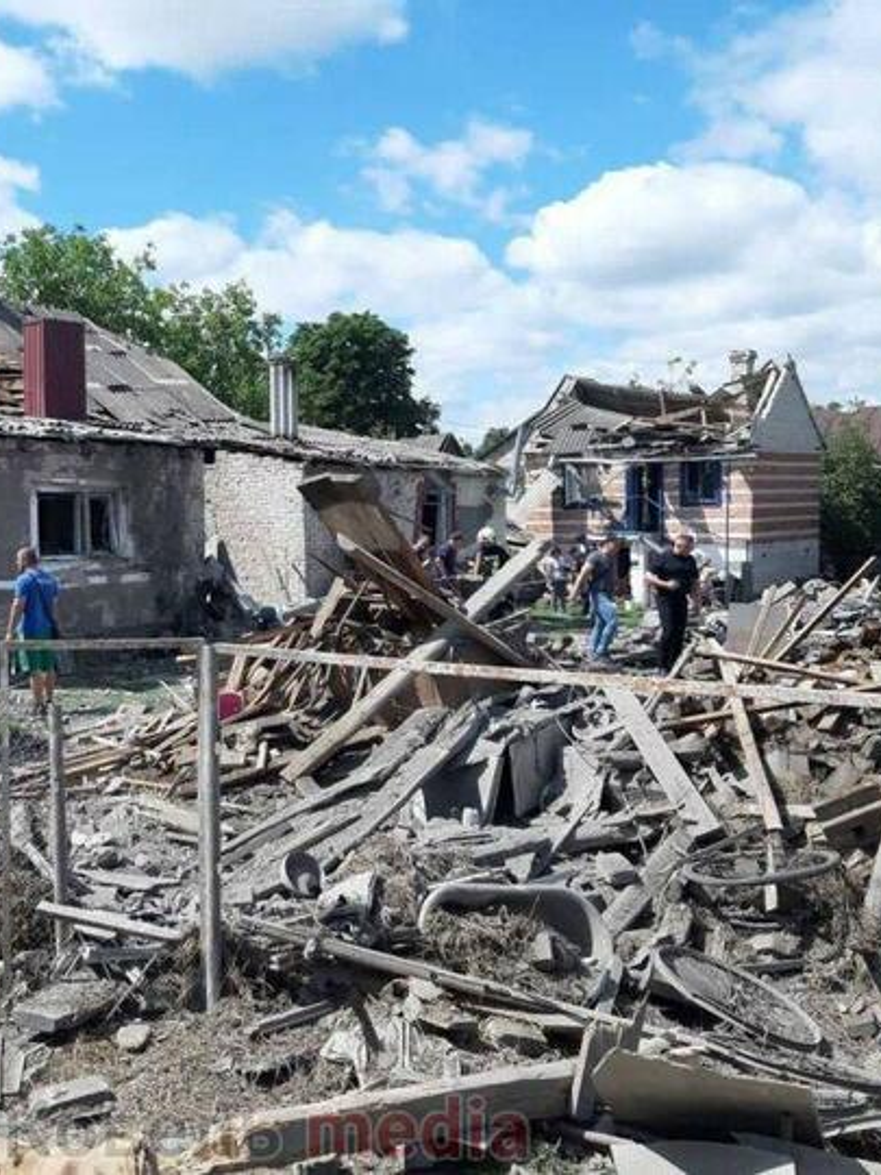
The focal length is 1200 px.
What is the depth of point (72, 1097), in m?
4.391
